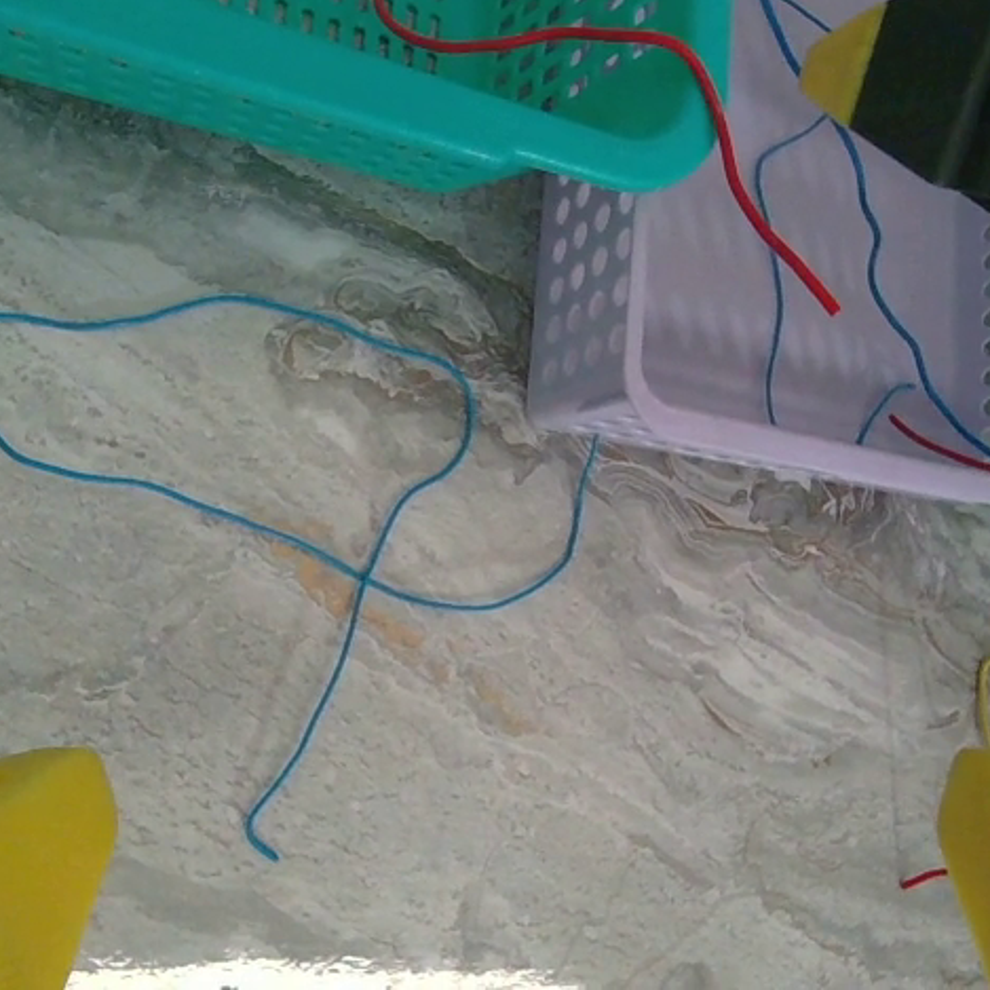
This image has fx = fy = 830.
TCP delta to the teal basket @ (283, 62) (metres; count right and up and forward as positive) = (-0.050, 0.077, 0.121)
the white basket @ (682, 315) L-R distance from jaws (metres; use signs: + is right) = 0.065
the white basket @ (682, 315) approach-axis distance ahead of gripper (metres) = 0.267
